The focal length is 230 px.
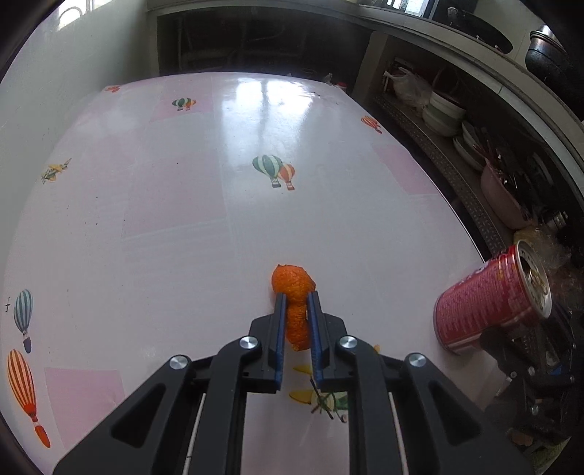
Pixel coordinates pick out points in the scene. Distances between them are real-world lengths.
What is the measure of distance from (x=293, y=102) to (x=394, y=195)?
0.208 meters

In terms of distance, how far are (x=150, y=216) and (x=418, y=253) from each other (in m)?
0.229

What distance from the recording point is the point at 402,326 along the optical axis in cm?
14.0

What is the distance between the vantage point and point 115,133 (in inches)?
7.91

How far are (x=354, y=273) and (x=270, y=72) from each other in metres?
1.315

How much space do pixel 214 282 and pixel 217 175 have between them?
100 millimetres

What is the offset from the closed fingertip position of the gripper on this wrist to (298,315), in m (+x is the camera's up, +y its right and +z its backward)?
(0.000, 0.003, 0.021)

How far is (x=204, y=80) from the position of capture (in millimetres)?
307

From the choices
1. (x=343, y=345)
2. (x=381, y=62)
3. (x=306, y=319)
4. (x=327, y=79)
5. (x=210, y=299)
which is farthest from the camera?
(x=327, y=79)

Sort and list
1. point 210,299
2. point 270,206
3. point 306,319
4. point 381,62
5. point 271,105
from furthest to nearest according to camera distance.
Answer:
point 381,62, point 271,105, point 270,206, point 210,299, point 306,319

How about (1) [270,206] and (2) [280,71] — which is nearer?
(1) [270,206]

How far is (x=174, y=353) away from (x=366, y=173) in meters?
0.233

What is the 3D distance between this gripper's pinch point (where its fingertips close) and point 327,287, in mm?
30

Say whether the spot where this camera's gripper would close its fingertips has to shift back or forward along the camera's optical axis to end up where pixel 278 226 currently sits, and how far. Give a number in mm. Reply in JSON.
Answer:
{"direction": "forward", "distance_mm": 36}

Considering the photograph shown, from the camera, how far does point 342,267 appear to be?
0.158 metres

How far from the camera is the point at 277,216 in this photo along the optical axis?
0.172 m

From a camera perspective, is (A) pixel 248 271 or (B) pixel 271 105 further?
(B) pixel 271 105

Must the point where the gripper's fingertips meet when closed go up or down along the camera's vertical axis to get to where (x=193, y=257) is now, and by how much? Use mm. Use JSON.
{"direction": "up", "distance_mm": 27}

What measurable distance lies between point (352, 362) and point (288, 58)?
1.397 m

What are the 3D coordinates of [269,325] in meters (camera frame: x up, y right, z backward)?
(-0.033, -0.009, -0.090)

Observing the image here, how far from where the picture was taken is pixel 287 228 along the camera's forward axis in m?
0.167

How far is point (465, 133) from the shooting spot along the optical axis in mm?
527

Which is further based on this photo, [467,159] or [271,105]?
[467,159]

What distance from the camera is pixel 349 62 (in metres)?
0.898

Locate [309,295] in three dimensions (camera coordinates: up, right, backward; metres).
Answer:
(-0.025, 0.009, -0.113)

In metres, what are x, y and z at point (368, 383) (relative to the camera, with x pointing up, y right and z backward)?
(-0.042, 0.023, -0.057)

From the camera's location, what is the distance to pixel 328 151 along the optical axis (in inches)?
9.09
